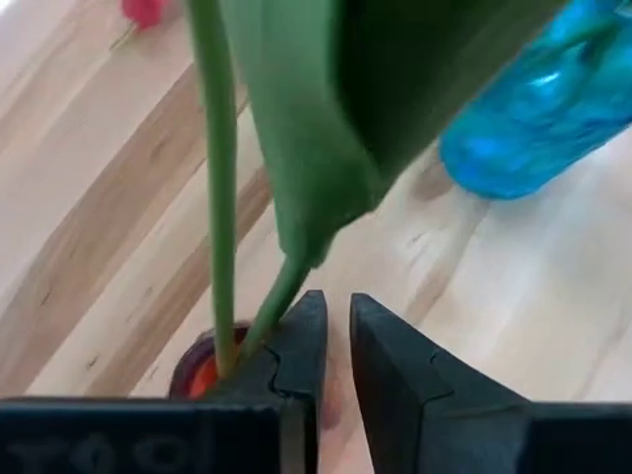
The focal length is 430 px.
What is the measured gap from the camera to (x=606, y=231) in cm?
22.2

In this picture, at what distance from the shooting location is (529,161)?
18.8 cm

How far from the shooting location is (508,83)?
0.530 ft

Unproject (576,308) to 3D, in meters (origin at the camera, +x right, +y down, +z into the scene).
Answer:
(0.129, 0.036, 0.213)

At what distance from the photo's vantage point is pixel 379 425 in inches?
3.36

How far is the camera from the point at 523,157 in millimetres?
186

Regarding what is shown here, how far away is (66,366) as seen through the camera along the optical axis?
0.210 m

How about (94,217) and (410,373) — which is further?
(94,217)

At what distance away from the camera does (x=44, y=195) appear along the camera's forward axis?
0.755ft

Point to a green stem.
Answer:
(217, 184)

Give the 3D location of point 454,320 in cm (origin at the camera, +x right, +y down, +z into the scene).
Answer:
(6.9, 4.2, 21.3)

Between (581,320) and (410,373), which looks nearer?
(410,373)

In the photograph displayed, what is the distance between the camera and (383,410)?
82 mm

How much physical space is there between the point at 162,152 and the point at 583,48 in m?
0.198

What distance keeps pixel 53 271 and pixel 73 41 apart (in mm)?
140

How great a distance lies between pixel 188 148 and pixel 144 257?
0.213 ft

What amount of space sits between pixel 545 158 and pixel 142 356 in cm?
21.0
